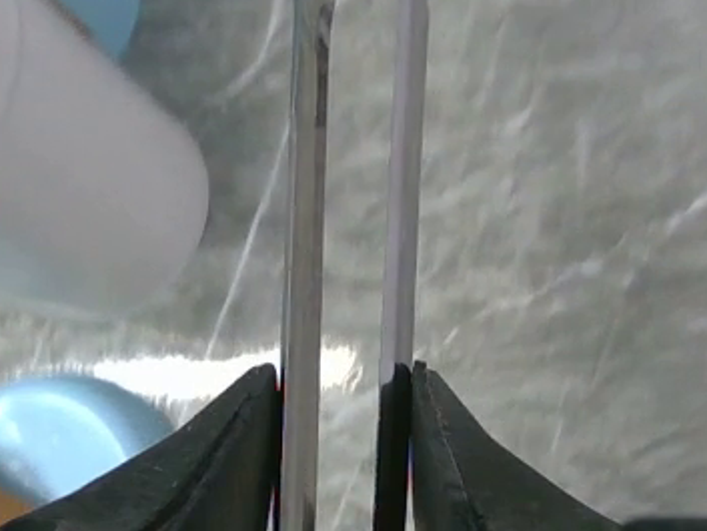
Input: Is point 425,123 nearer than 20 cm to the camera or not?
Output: no
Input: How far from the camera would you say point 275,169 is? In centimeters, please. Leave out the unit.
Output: 33.7
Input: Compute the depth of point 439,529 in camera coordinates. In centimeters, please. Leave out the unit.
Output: 9.4
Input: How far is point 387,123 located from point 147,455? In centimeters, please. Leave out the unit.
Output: 24.9
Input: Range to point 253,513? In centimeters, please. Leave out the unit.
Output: 12.3
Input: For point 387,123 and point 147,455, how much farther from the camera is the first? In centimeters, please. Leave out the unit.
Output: 23.1
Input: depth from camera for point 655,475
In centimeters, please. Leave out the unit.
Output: 27.8
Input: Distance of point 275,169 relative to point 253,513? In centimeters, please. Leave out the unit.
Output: 22.9
